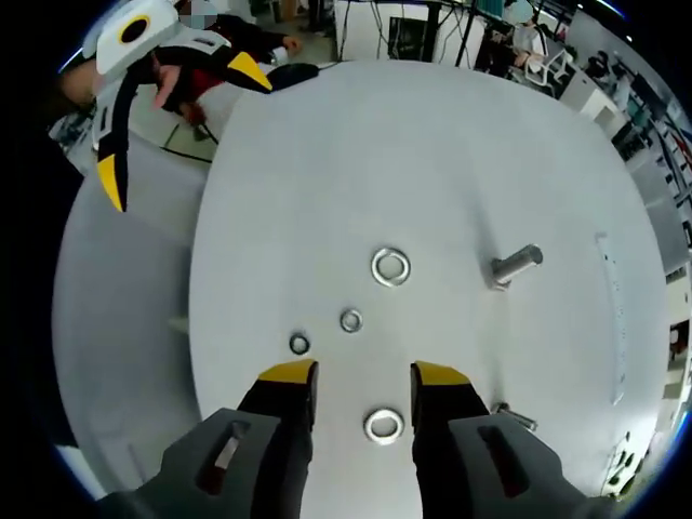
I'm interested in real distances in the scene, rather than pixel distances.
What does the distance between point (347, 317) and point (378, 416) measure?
9.2 cm

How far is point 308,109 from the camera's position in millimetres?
276

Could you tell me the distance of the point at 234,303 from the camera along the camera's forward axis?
0.194m

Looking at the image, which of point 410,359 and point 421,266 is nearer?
point 410,359

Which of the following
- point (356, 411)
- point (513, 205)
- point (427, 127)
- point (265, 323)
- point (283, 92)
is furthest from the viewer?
point (283, 92)

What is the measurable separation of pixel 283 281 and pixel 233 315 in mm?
61

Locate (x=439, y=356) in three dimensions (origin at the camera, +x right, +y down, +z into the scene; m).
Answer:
(0.072, 0.078, 0.175)

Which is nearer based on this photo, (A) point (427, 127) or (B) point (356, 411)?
(B) point (356, 411)

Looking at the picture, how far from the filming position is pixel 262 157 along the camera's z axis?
0.248 m

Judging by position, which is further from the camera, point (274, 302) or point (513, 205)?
point (513, 205)

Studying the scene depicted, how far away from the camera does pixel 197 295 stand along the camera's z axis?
0.646 feet

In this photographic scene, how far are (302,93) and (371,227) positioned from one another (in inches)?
10.95

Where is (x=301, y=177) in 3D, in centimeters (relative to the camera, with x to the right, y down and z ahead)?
(-5.8, -9.4, 23.4)

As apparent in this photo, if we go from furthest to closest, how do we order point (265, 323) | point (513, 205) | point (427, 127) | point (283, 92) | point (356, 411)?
point (283, 92)
point (427, 127)
point (513, 205)
point (265, 323)
point (356, 411)

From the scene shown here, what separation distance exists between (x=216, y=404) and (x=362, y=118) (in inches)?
14.88

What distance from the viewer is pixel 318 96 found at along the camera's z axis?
287mm

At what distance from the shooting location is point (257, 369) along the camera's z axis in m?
0.176

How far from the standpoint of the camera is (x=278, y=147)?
0.828 feet

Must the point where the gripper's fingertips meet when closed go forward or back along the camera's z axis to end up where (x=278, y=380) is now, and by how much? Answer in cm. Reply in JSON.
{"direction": "back", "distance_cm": 4.0}

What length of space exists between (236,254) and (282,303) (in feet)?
0.238

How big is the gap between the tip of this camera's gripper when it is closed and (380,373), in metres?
0.058

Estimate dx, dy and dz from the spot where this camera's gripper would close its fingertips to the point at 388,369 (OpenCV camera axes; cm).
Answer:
(2.4, 2.5, 4.8)

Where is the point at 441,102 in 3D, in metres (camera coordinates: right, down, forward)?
(0.139, -0.258, 0.280)

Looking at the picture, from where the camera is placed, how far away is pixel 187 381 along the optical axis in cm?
17.2

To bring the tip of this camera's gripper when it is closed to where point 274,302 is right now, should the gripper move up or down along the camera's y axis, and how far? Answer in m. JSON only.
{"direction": "up", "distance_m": 0.028}

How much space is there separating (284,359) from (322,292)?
0.068 metres

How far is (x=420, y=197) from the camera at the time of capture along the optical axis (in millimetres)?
222
